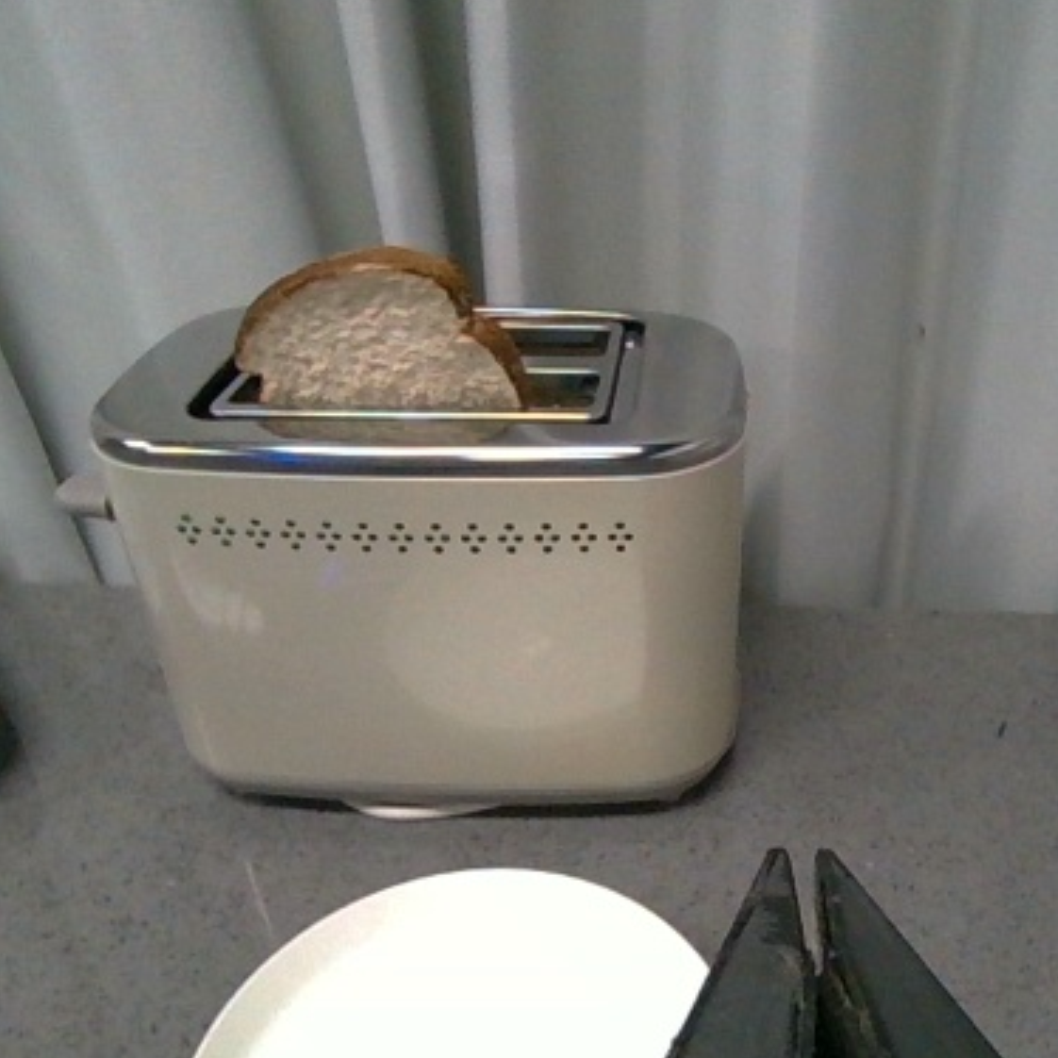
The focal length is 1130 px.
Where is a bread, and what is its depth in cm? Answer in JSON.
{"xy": [366, 329], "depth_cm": 41.0}
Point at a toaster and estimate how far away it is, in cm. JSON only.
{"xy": [422, 612], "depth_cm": 43.8}
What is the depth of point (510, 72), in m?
0.521
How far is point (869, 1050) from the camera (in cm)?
7.4
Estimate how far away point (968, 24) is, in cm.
51.9
